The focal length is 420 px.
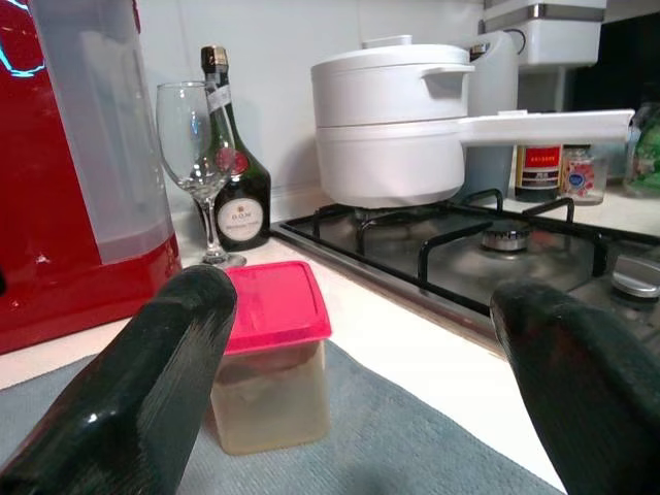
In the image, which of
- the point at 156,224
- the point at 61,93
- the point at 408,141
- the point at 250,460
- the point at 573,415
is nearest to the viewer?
the point at 573,415

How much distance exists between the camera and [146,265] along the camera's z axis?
0.375 m

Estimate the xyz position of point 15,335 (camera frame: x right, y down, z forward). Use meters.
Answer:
(-0.250, 0.069, 0.329)

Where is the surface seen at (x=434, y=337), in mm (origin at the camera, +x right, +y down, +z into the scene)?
(73, 64, 302)

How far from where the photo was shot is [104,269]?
1.165 feet

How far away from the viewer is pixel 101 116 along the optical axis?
1.094 feet

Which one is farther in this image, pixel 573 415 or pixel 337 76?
pixel 337 76

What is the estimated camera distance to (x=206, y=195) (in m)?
0.464

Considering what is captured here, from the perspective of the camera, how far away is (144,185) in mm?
376

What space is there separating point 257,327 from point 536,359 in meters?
0.131

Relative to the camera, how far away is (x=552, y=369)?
0.247 ft

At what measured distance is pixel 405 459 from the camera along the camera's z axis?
193 millimetres

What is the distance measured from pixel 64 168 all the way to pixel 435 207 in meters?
0.434

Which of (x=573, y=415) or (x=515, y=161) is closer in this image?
(x=573, y=415)

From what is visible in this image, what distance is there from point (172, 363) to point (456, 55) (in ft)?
1.587

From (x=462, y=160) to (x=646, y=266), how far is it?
25.8 cm

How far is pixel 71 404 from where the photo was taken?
5.6 cm

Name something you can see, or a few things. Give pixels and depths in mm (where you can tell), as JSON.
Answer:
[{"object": "pink lid", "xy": [274, 304], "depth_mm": 210}, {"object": "clear wine glass", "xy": [195, 154]}, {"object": "dark green bottle", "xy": [234, 174], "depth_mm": 505}]
